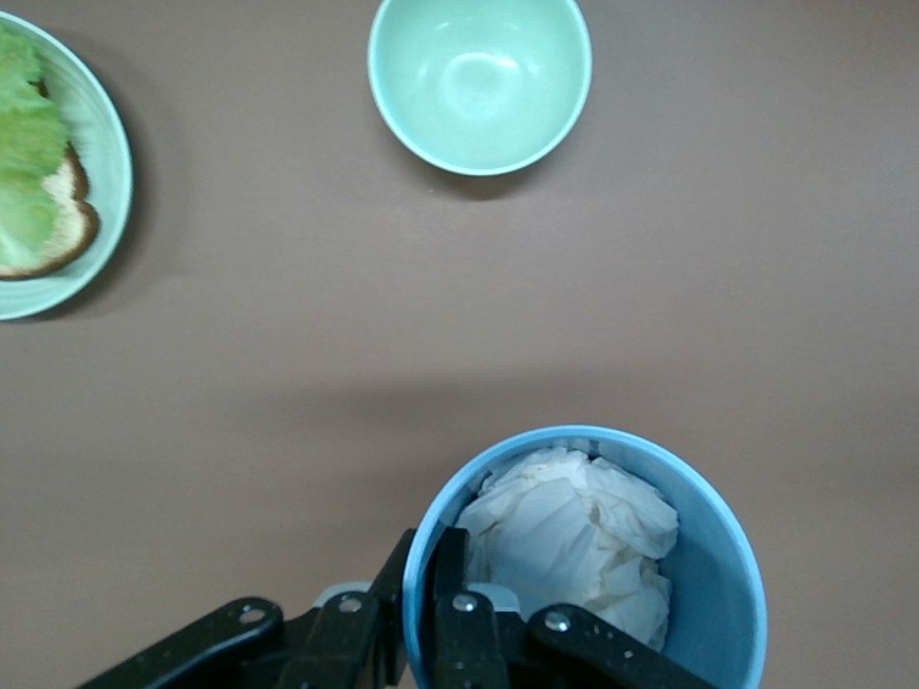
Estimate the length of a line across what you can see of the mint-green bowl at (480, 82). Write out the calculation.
Physical size ≈ 13.2 cm
Opposite edges: (371, 87), (588, 87)
Size in pixels = 588 - 371 = 217 px
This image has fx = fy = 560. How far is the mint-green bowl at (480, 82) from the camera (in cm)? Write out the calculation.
Depth = focal length · physical size / size in pixels = 560 · 13.2 / 217 = 34.1 cm
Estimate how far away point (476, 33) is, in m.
0.367
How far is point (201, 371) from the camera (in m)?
0.402
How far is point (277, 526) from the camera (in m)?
0.416
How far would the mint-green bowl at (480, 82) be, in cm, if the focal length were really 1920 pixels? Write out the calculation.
Depth = focal length · physical size / size in pixels = 1920 · 13.2 / 217 = 116.8 cm
